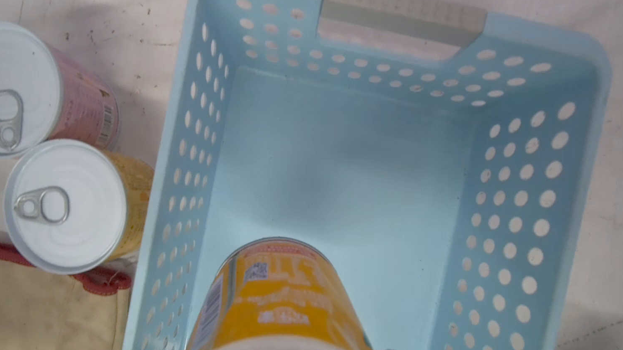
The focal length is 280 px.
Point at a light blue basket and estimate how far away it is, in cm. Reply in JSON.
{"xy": [421, 166], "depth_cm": 21.8}
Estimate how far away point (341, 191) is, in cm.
22.1
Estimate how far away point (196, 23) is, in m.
0.143
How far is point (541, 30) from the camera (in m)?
0.140
